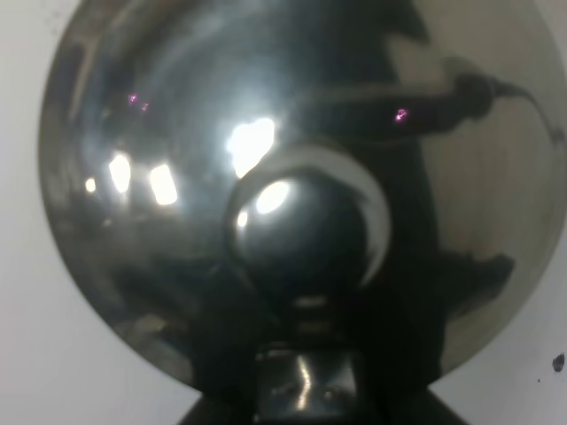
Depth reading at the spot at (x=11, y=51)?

191 mm.

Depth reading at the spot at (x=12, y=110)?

196 mm.

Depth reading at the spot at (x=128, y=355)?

236 mm.

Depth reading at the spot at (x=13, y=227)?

208 mm.

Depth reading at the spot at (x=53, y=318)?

223 mm.

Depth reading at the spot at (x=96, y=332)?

229 mm.

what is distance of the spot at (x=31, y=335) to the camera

223 mm.

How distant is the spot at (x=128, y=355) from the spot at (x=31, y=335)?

40 mm.

